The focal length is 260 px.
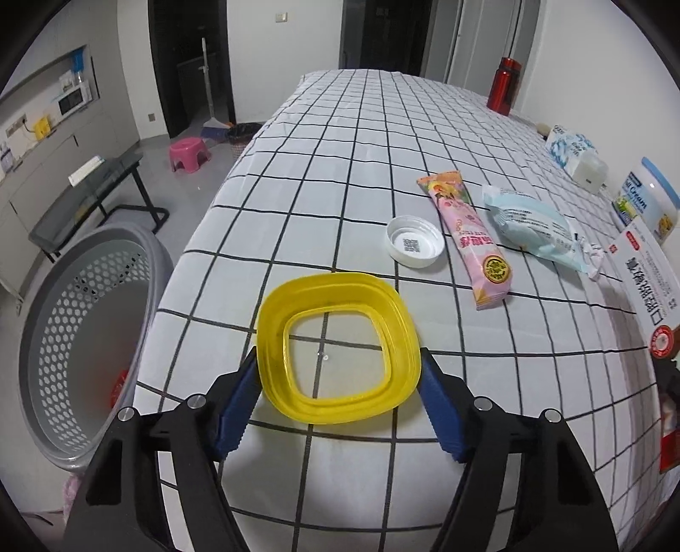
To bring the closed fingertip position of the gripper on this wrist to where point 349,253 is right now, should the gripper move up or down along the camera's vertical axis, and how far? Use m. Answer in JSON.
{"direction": "up", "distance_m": 0.054}

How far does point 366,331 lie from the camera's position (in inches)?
5.35

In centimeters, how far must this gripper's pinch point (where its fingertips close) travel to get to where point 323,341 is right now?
1.0

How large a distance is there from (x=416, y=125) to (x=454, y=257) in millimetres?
266

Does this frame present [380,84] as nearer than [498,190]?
No

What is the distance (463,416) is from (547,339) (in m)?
0.125

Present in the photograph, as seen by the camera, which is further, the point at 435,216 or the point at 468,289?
the point at 435,216

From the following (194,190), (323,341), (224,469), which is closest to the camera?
(224,469)

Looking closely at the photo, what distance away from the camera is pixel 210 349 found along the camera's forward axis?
4.85 inches

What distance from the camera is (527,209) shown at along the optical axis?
0.551ft

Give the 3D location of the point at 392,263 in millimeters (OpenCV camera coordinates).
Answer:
(33, -13, 164)

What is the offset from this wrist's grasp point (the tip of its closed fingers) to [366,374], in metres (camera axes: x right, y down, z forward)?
(0.013, 0.010, -0.008)

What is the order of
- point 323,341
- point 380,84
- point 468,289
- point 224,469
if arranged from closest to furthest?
1. point 224,469
2. point 323,341
3. point 468,289
4. point 380,84

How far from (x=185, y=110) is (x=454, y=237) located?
3183 mm

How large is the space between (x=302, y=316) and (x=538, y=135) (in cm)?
80.0

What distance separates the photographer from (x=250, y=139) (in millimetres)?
1380

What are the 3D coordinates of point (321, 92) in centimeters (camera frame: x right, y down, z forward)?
(-3.9, -37.4, 40.9)

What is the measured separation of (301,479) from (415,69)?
12.462 ft

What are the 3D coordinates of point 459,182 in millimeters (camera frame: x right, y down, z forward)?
(104, -89, 200)

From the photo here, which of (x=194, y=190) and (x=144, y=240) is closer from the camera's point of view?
(x=144, y=240)

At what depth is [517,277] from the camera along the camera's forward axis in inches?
6.55

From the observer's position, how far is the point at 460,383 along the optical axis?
86mm

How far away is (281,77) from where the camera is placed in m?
1.600

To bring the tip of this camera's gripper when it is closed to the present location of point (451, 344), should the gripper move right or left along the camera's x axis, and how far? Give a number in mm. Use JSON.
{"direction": "right", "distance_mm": 62}

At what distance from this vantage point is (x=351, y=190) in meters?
0.207

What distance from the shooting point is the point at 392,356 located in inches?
4.95

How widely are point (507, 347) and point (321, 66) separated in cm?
225.1
